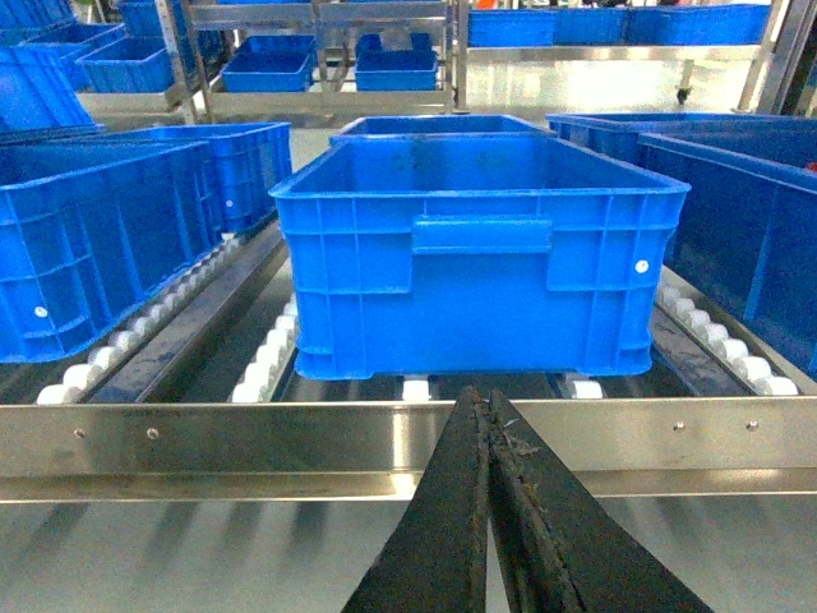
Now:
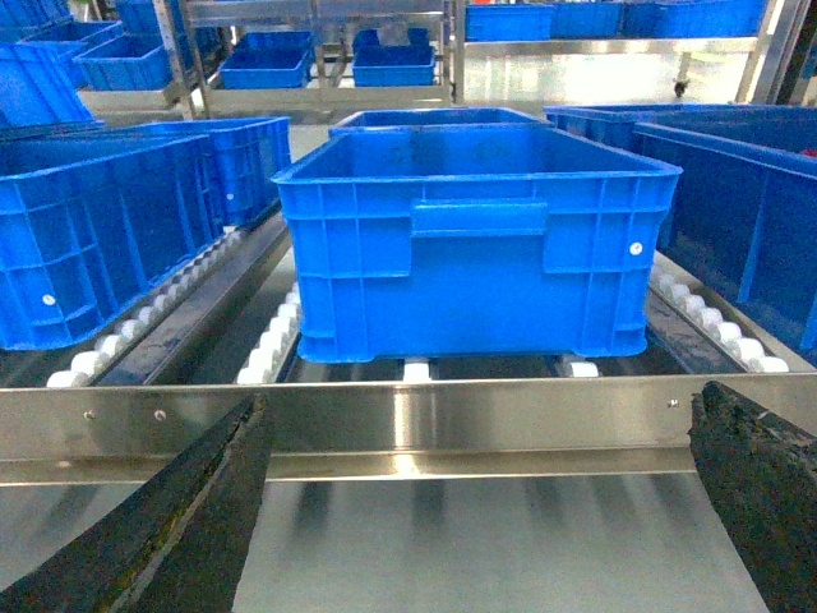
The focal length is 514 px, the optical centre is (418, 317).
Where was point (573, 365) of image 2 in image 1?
[576, 384]
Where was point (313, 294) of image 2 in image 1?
[311, 310]
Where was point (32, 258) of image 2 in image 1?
[24, 270]
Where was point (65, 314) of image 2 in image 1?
[58, 326]
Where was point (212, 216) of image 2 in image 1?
[211, 223]
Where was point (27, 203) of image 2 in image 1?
[19, 214]
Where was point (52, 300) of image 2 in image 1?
[45, 312]
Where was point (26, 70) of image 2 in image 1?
[25, 74]
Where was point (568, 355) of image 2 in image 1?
[571, 373]
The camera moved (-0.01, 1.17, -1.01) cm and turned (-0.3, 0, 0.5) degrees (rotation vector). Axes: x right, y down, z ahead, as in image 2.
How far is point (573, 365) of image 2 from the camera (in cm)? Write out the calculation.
In image 1: (576, 384)
Lens distortion: small
With the camera's turn undone = (576, 384) rotated by (0.3, 0, -0.5) degrees = (576, 380)
Shift in y = 380 − 365 = 15 px
Pixels from centre = 380 − 317 = 63 px
Depth = (focal length × move down − pixels from centre × move ahead) ÷ shift = (514 × 1.17 − 63 × (-1.01)) ÷ 15 = (601.38 − (-63.63)) ÷ 15 = 665.01 ÷ 15 = 44.3 cm
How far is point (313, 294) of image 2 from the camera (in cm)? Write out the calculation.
In image 1: (311, 310)
Lens distortion: small
With the camera's turn undone = (311, 310) rotated by (0.3, 0, -0.5) degrees = (311, 308)
Shift in y = 308 − 294 = 14 px
Pixels from centre = 308 − 317 = -9 px
Depth = (focal length × move down − pixels from centre × move ahead) ÷ shift = (514 × 1.17 − (-9) × (-1.01)) ÷ 14 = (601.38 − 9.09) ÷ 14 = 592.29 ÷ 14 = 42.3 cm
